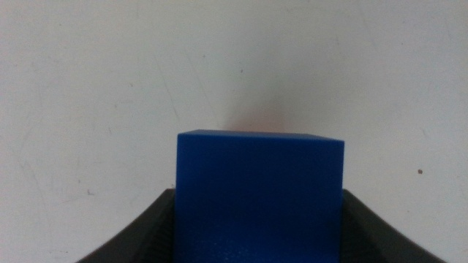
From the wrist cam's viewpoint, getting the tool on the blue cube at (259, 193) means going up.
